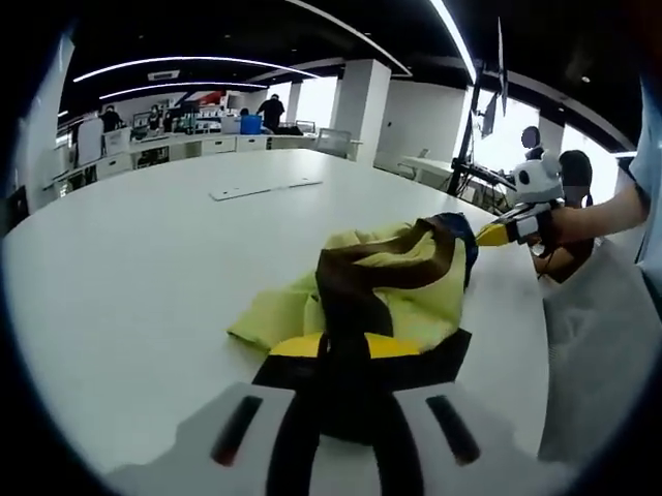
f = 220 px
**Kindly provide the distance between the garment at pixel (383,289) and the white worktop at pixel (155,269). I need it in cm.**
24.8 cm

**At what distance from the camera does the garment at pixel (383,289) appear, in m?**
0.165 m

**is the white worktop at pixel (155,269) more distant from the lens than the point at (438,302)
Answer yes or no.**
yes

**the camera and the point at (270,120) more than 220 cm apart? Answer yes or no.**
yes

